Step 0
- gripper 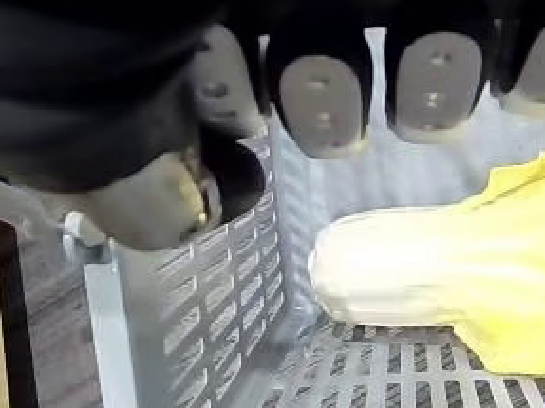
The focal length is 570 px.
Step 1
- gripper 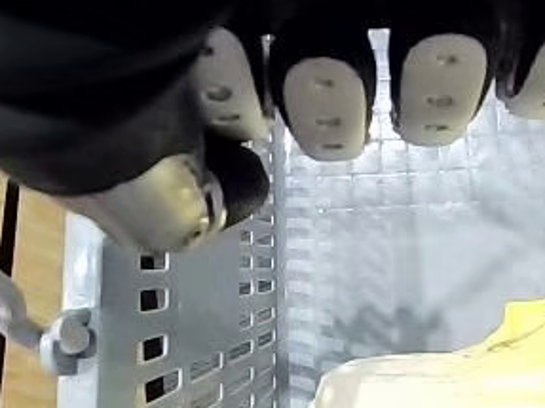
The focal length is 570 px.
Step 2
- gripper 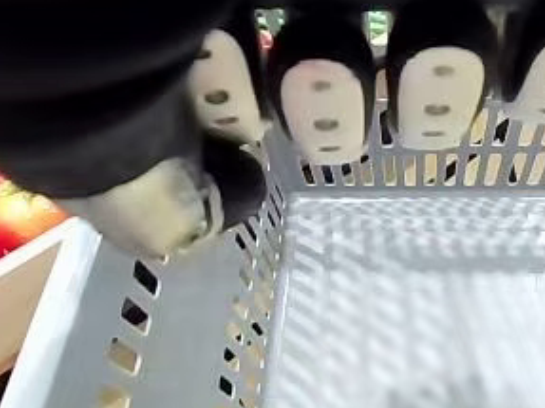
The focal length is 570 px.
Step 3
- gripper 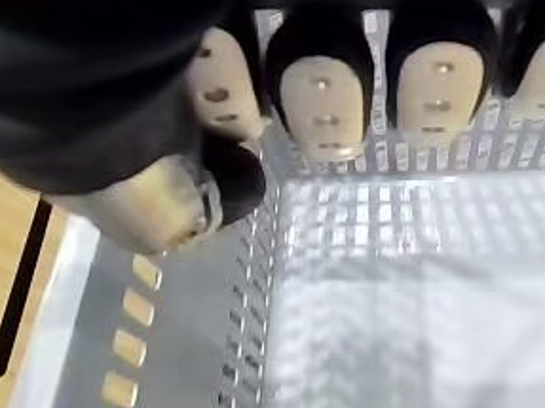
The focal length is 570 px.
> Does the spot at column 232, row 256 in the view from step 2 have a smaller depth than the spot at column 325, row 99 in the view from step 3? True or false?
False
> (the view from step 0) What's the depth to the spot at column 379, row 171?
38 cm
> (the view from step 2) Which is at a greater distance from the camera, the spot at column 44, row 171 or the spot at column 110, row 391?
The spot at column 110, row 391
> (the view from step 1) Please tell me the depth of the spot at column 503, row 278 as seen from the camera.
33 cm
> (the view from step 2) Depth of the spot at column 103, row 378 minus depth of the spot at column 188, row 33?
12 cm
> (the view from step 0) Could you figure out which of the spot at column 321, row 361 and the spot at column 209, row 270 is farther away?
The spot at column 321, row 361
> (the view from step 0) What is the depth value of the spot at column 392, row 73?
8 cm
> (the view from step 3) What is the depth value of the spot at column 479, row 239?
37 cm
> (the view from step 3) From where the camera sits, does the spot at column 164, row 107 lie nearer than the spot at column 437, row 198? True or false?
True
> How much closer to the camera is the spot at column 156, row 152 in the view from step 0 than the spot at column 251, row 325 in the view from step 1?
24 cm
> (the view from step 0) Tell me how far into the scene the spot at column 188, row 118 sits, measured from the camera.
8 cm
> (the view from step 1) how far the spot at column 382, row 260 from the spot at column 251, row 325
9 cm
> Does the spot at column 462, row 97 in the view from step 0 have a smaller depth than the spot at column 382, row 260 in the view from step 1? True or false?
True
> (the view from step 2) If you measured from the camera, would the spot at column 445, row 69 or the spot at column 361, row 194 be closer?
The spot at column 445, row 69
